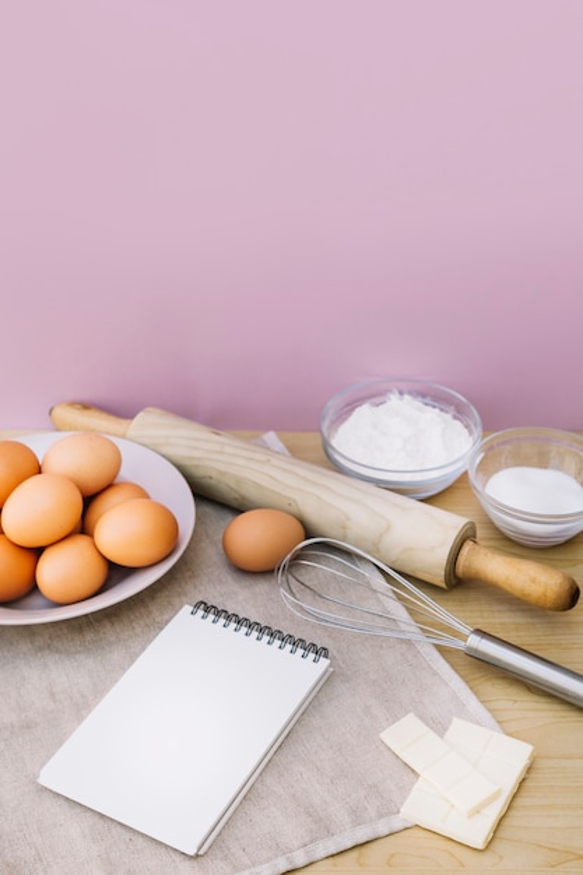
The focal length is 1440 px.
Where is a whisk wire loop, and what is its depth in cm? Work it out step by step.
Pixel: (366, 580)
Edge pixels: (281, 563), (466, 635)
Size in pixels = sqrt((466 - 281)**2 + (635 - 563)**2) = 199 px
Actual size ~ 13.5 cm
Depth = focal length * actual size / size in pixels = 1440 * 13.5 / 199 = 97.7 cm
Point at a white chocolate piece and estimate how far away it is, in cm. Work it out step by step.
Pixel: (492, 765)
Edge pixels: (435, 832), (509, 737)
Size in pixels = sqrt((509 - 435)**2 + (832 - 737)**2) = 120 px
Actual size ~ 7.1 cm
Depth = focal length * actual size / size in pixels = 1440 * 7.1 / 120 = 85.2 cm
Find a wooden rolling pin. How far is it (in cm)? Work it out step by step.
Pixel: (332, 503)
Edge pixels: (55, 407), (575, 600)
Size in pixels = sqrt((575 - 55)**2 + (600 - 407)**2) = 555 px
Actual size ~ 38.7 cm
Depth = focal length * actual size / size in pixels = 1440 * 38.7 / 555 = 100.4 cm
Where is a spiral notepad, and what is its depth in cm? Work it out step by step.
Pixel: (190, 726)
Edge pixels: (90, 807), (299, 639)
Size in pixels = sqrt((299 - 90)**2 + (807 - 639)**2) = 268 px
Actual size ~ 16.4 cm
Depth = focal length * actual size / size in pixels = 1440 * 16.4 / 268 = 88.1 cm
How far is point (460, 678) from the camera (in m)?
0.913
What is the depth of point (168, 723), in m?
0.880
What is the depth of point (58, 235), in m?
1.050
